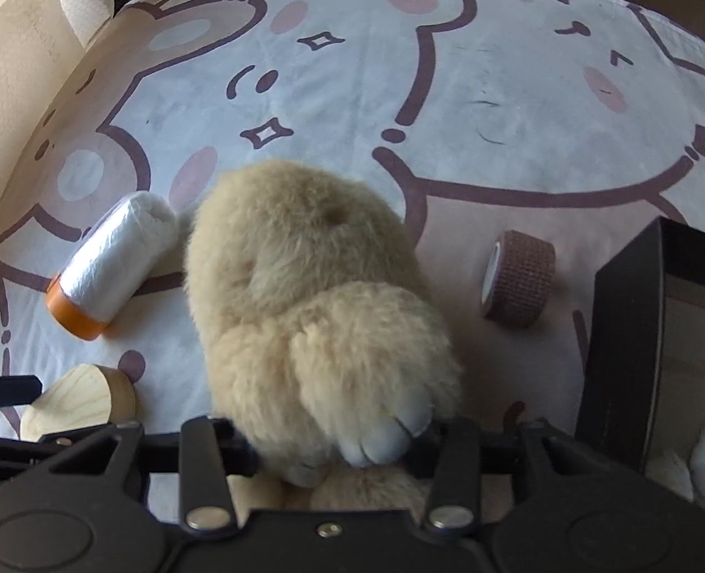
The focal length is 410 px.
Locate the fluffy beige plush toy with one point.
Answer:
(314, 290)

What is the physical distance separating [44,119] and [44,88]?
0.029 metres

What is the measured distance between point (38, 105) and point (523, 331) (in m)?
0.403

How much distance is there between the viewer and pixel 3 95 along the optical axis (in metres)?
0.214

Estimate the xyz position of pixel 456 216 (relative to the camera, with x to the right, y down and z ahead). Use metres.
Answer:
(0.050, -0.034, 0.192)

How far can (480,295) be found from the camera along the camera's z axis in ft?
0.585

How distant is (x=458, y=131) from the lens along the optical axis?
0.682 ft

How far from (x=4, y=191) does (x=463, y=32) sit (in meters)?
0.377

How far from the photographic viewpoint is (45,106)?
0.265m

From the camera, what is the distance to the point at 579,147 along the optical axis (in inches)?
7.74

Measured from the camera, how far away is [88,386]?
16.9 centimetres

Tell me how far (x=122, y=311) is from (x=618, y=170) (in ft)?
0.933

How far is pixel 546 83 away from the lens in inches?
8.20

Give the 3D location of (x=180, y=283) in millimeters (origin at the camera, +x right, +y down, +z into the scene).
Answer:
(-87, -2, 195)

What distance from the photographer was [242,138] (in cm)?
22.1
